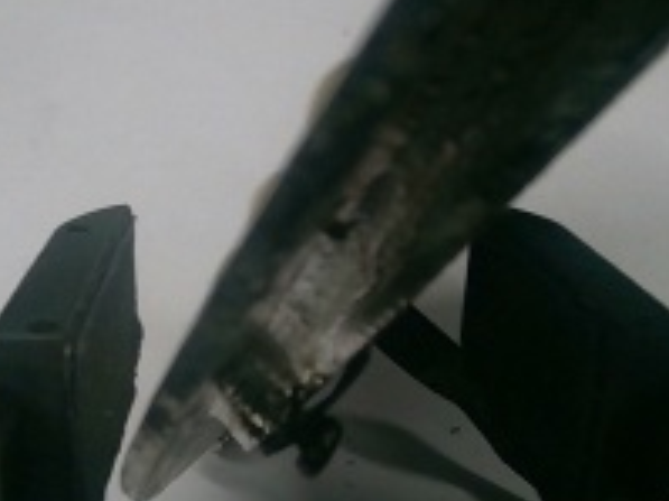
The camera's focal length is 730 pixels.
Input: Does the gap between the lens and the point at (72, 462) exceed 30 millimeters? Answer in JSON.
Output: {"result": true}
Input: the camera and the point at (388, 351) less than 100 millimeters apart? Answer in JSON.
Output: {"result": false}
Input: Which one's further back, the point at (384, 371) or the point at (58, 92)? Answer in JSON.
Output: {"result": "point at (58, 92)"}
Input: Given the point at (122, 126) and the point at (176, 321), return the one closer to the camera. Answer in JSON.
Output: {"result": "point at (176, 321)"}
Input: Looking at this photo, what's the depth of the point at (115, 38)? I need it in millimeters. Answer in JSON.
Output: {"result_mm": 243}
